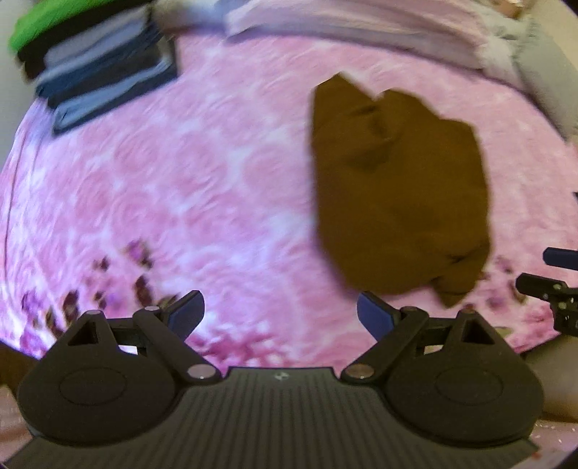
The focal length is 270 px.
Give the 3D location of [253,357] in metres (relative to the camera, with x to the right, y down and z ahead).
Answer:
(-0.032, 0.154, 0.313)

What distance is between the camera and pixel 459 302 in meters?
0.348

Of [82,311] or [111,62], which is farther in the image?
[111,62]

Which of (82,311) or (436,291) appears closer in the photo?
(82,311)

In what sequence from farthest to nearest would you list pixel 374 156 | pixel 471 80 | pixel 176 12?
pixel 471 80, pixel 176 12, pixel 374 156

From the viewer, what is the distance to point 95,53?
1.111 ft

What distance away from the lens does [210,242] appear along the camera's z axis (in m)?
0.367

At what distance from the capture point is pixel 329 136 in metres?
0.435

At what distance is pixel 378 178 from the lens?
41.8 centimetres

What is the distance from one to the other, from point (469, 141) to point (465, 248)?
10.78 inches

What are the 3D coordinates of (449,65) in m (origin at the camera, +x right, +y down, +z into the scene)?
(0.521, -0.515, 0.588)

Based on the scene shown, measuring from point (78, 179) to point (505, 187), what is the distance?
0.873m

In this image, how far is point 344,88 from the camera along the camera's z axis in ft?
1.626

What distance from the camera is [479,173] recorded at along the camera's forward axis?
1.440 feet

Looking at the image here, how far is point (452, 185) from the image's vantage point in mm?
422

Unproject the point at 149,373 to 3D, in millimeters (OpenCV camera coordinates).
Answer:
(-35, 39, 61)

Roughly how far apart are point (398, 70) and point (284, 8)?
32.5cm

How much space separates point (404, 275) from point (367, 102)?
0.350 meters

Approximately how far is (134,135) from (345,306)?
0.467 meters

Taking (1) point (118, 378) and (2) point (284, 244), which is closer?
(1) point (118, 378)

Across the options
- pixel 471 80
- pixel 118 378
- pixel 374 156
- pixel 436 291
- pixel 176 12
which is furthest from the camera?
pixel 471 80

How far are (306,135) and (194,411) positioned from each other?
0.464 meters

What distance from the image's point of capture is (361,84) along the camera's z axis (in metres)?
0.523
